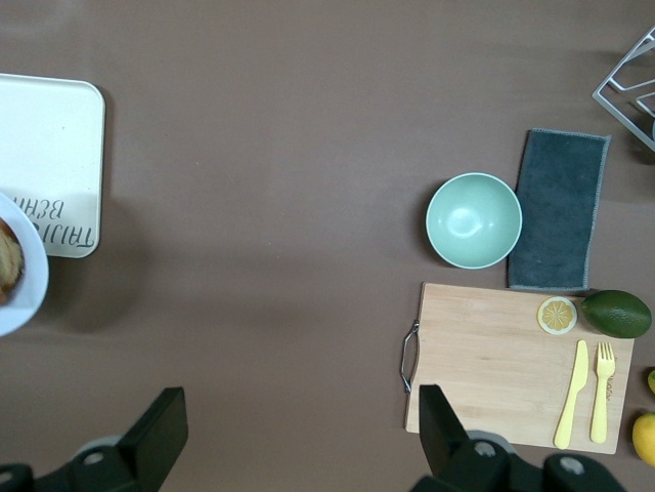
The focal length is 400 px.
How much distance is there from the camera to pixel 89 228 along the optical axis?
602 millimetres

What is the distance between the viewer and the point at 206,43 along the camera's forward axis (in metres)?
0.583

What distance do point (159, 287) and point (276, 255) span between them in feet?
0.626

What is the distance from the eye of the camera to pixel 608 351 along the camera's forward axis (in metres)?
0.593

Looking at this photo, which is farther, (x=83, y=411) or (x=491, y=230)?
(x=83, y=411)

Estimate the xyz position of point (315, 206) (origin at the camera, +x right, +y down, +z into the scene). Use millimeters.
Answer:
(-21, -62, 598)

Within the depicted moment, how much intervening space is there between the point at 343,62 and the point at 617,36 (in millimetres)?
402

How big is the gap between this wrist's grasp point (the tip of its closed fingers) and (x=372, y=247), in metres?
0.448

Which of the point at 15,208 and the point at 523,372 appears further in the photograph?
the point at 523,372

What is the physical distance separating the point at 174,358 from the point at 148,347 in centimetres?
4.3

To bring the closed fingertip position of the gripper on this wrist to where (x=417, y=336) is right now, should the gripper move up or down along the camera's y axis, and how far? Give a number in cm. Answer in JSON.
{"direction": "down", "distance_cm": 7.6}

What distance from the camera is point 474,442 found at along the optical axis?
0.355 ft

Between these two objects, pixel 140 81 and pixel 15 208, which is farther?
pixel 140 81

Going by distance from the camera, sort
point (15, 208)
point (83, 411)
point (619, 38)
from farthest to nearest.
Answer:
point (83, 411), point (619, 38), point (15, 208)

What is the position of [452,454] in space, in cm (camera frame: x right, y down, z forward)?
(3.4, 5.7, 10.9)

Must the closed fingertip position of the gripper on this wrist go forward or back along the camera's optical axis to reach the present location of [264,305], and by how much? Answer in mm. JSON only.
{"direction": "forward", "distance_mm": 447}

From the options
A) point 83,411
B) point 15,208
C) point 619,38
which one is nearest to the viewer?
point 15,208

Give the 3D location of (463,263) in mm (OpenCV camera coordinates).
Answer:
(189, 23, 561)

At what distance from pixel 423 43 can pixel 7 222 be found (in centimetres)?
59.1

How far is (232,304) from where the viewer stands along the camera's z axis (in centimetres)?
61.2

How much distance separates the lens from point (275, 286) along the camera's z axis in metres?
0.608

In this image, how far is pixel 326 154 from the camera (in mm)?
592

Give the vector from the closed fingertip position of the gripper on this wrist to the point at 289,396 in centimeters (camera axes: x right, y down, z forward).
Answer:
(-5.3, 17.4, 45.8)

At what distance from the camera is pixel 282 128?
590 millimetres

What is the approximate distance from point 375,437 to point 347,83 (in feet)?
1.788

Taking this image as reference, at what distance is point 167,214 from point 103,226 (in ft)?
0.333

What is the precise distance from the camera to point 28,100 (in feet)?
1.936
